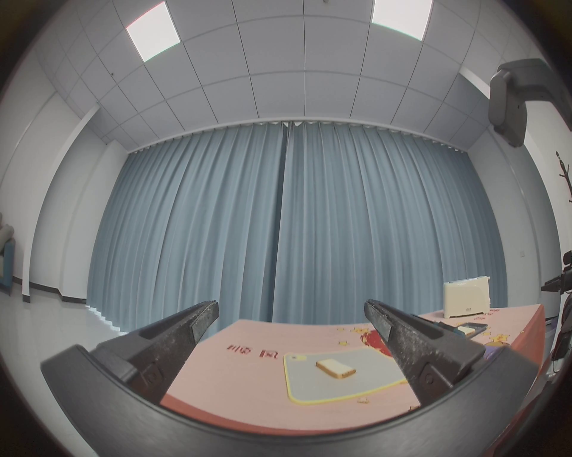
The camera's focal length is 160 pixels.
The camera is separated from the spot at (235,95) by 1.45 m.
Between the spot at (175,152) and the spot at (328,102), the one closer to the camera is the spot at (328,102).
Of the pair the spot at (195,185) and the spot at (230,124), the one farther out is the spot at (230,124).
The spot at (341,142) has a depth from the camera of 1.65 m.
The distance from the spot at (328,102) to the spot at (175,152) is 2.18 m.
